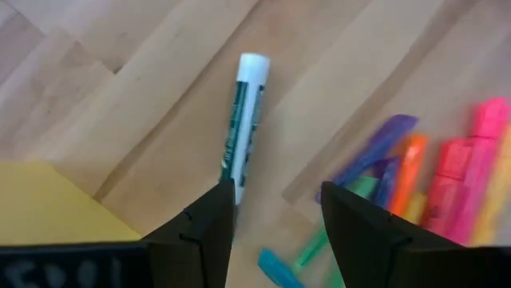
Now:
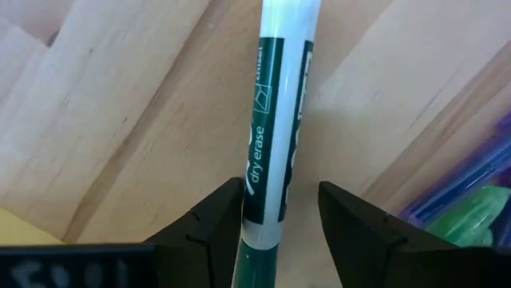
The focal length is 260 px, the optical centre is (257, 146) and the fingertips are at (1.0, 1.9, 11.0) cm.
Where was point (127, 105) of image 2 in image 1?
[153, 112]
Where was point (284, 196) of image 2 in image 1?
[243, 170]
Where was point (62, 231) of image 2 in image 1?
[94, 191]
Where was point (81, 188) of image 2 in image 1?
[113, 162]
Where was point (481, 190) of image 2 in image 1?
[359, 178]
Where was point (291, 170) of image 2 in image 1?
[248, 154]
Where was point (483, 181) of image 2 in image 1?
[360, 172]
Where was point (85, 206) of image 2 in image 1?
[113, 175]
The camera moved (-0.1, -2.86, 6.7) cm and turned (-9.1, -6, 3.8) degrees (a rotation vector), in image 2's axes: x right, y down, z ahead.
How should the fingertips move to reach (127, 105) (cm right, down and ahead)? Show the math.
Match in image 1: (153, 112)
Lens distortion: small
Without the rotation = (153, 112) rotated by (9.1, 6, -3.8) degrees = (177, 77)
Parallax in x = 177 − 127 = 50 px
Pixels from centre = 177 − 257 = -80 px
Depth = (focal length × move right − pixels from centre × move ahead) ÷ parallax = (260 × (-0.1) − (-80) × 6.7) ÷ 50 = (-26 − (-536)) ÷ 50 = 510 ÷ 50 = 10.2 cm
Right of the camera = (x − centre x) × depth ÷ focal length = (127 − 257) × 10.2 ÷ 260 = -5.1 cm
Down from the camera = (y − centre y) × depth ÷ focal length = (105 − 146) × 10.2 ÷ 260 = -1.6 cm
From the fingertips = (right, down, depth) − fingertips = (-5.1, -1.6, 10.2) − (1.0, 1.9, 11.0) = (-6.1, -3.5, -0.8) cm
Between the fingers? no
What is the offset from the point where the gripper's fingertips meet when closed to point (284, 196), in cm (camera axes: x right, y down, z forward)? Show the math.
Match in image 1: (243, 170)
Lens distortion: small
Without the rotation = (243, 170) rotated by (9.1, 6, -3.8) degrees = (271, 129)
Parallax in y = 129 − 196 = -67 px
Pixels from centre = 129 − 146 = -17 px
Depth = (focal length × move down − pixels from centre × move ahead) ÷ parallax = (260 × (-2.86) − (-17) × 6.7) ÷ (-67) = (-743.6 − (-113.9)) ÷ (-67) = -629.7 ÷ (-67) = 9.4 cm
Right of the camera = (x − centre x) × depth ÷ focal length = (284 − 257) × 9.4 ÷ 260 = 1.0 cm
Down from the camera = (y − centre y) × depth ÷ focal length = (196 − 146) × 9.4 ÷ 260 = 1.8 cm
From the fingertips = (right, down, depth) − fingertips = (1.0, 1.8, 9.4) − (1.0, 1.9, 11.0) = (0.0, -0.1, -1.6) cm
Between the fingers? yes
